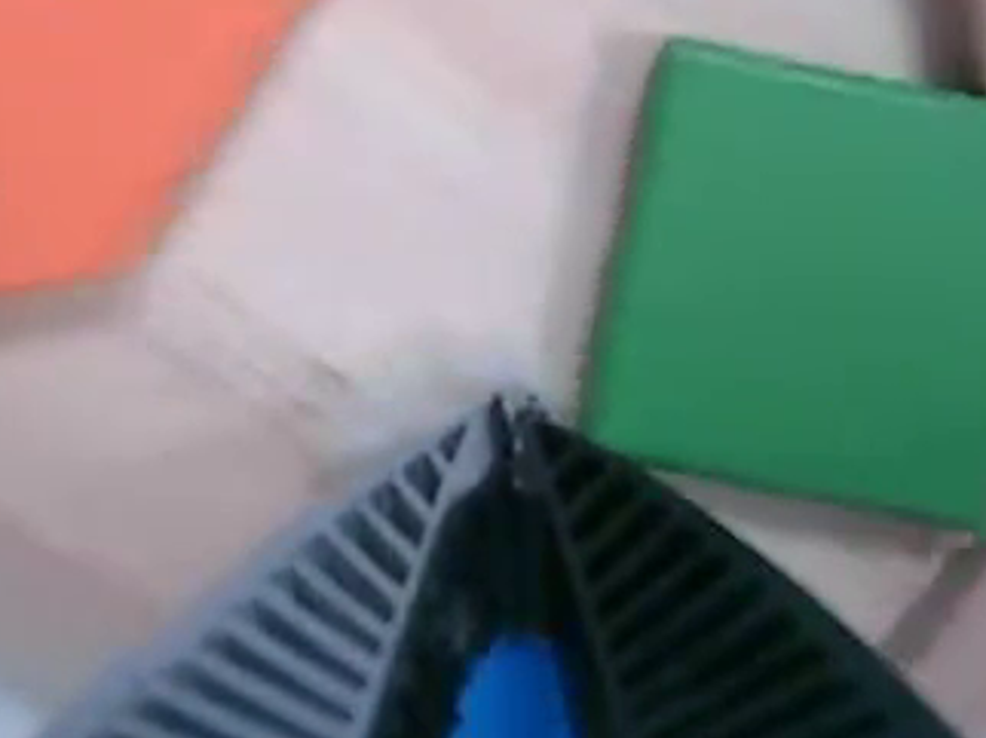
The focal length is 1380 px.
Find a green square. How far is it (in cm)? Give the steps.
Position in the image: (828, 283)
Edges: (787, 490), (875, 80)
Apparent size = sqrt((875 - 787)**2 + (490 - 80)**2) = 419 px
Actual size ~ 3.8 cm
Depth = focal length * actual size / apparent size = 1380 * 3.8 / 419 = 12.5 cm
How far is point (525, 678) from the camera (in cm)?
12.9
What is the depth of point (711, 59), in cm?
12.2
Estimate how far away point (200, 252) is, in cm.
13.0
